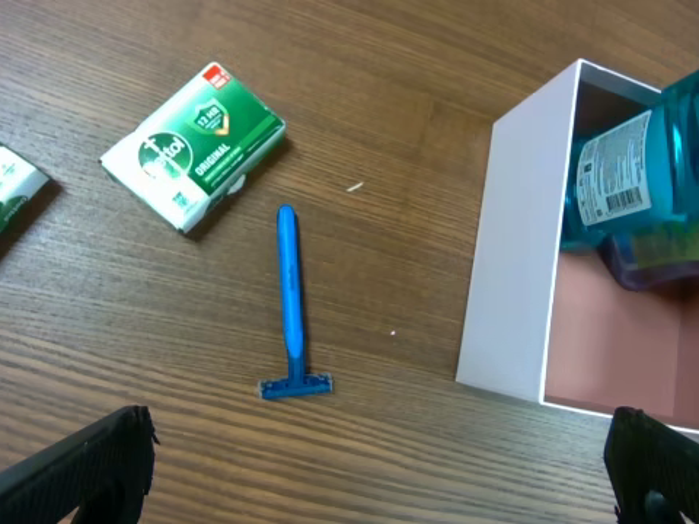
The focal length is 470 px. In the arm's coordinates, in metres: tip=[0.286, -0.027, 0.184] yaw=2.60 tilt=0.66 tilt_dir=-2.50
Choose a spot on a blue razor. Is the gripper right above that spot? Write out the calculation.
Blue razor: at (302, 384)
Where the gripper would land: (287, 366)
Gap right in the image ≈ 0.009 m
Gap up in the image ≈ -0.011 m
Image right, in the arm's axes = (cos(yaw), sin(yaw)) = (cos(2.60), sin(2.60)) = (-0.857, 0.516)
Image up, in the arm's axes = (-sin(yaw), cos(yaw)) = (-0.516, -0.857)
Move = gap right × image right + gap up × image up = 0.009 × (-0.857, 0.516) + (-0.011) × (-0.516, -0.857) = (-0.002, 0.014) m
Target = tip + move = (0.286, -0.027) + (-0.002, 0.014) = (0.284, -0.013) m
Distance to move = √((-0.002)² + 0.014²) = 0.014 m
Lined up (within 0.02 m)? 0.014 < 0.02, so yes
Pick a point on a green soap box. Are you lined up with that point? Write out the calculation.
Green soap box: at (182, 160)
Where the gripper would land: (287, 366)
Gap right in the image ≈ -0.063 m
Gap up in the image ≈ 0.110 m
Image right, in the arm's axes = (cos(yaw), sin(yaw)) = (cos(2.60), sin(2.60)) = (-0.857, 0.516)
Image up, in the arm's axes = (-sin(yaw), cos(yaw)) = (-0.516, -0.857)
Move = gap right × image right + gap up × image up = -0.063 × (-0.857, 0.516) + 0.110 × (-0.516, -0.857) = (-0.003, -0.127) m
Target = tip + move = (0.286, -0.027) + (-0.003, -0.127) = (0.283, -0.154) m
Distance to move = √((-0.003)² + (-0.127)²) = 0.127 m
Lined up (within 0.02 m)? 0.127 ≥ 0.02, so no
